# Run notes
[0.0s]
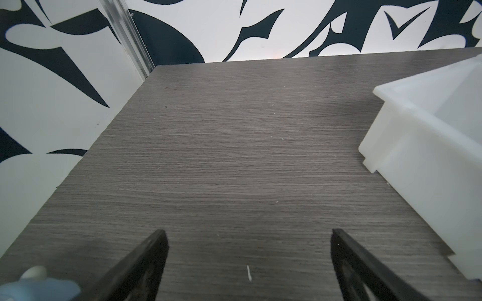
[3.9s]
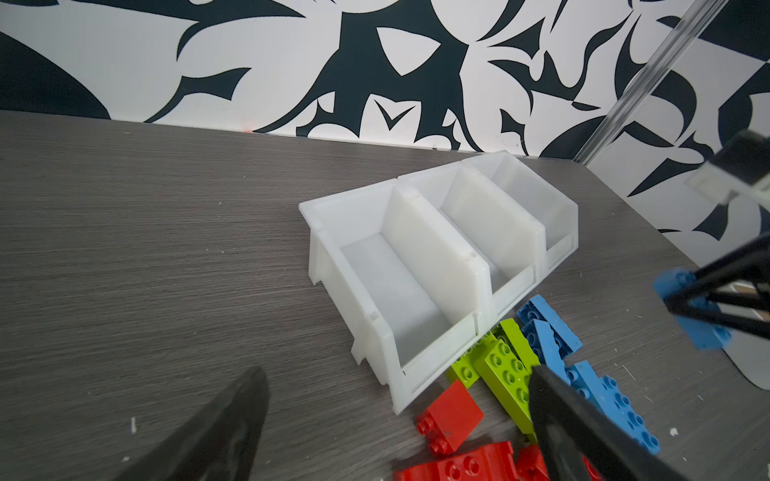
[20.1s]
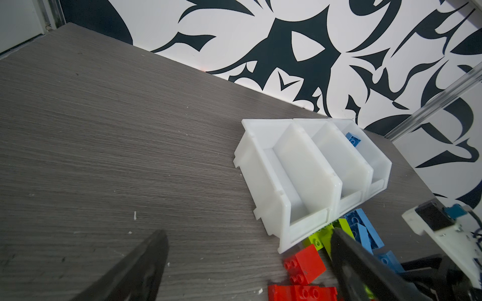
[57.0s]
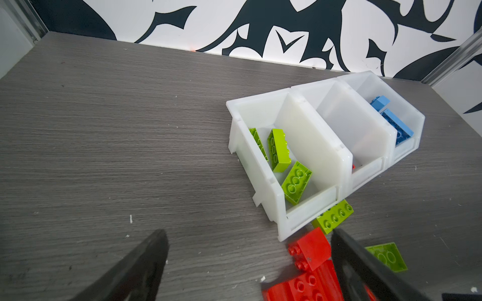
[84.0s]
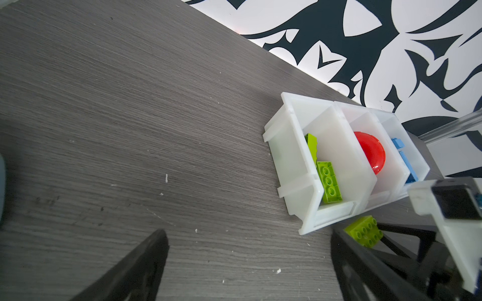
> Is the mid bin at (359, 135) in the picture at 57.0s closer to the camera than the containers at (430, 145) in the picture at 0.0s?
no
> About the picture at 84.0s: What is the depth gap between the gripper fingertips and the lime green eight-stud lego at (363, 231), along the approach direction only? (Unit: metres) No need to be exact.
0.10 meters
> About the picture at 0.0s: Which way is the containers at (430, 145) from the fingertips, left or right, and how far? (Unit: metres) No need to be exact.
0.14 meters to the right
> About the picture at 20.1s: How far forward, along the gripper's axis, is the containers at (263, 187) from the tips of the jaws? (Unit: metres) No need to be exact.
0.13 meters
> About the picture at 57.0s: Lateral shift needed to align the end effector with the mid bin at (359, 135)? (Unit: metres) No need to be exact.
0.22 meters to the right
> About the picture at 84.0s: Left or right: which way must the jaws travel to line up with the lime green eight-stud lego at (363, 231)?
right
